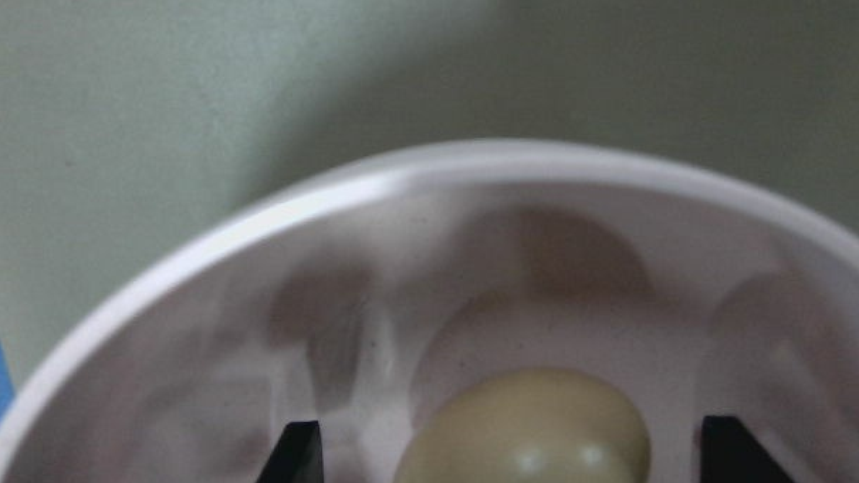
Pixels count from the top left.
Q: Does the egg lie closer than 0.02 m to the tips of the claw?
[A] Yes [B] No
A: B
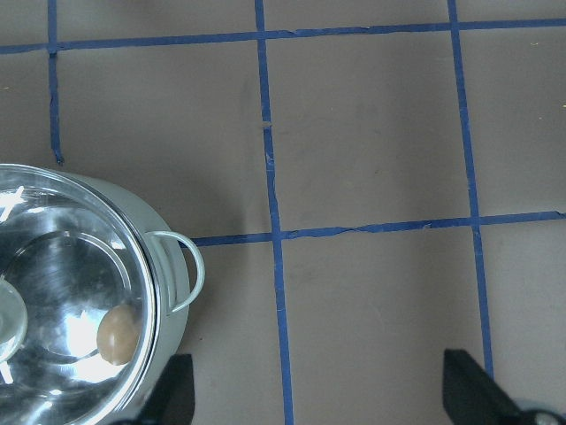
Q: Does the egg lie closer than 0.2 m to the tips of the claw?
[A] Yes [B] No
A: B
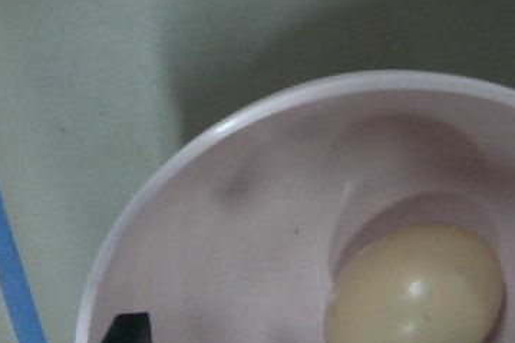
Q: Does the egg lie closer than 0.02 m to the tips of the claw?
[A] No [B] Yes
A: A
